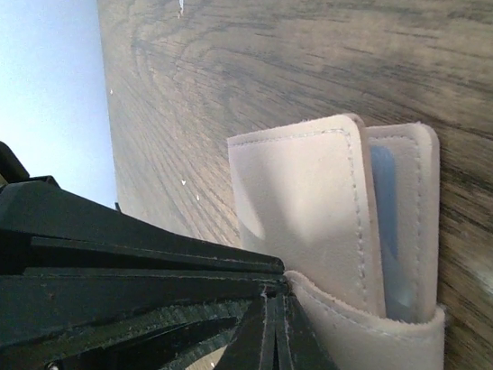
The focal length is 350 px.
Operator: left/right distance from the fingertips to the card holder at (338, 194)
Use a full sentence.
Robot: Seen from the wrist camera, the card holder at (338, 194) is offset from the fingertips by 14 mm right.
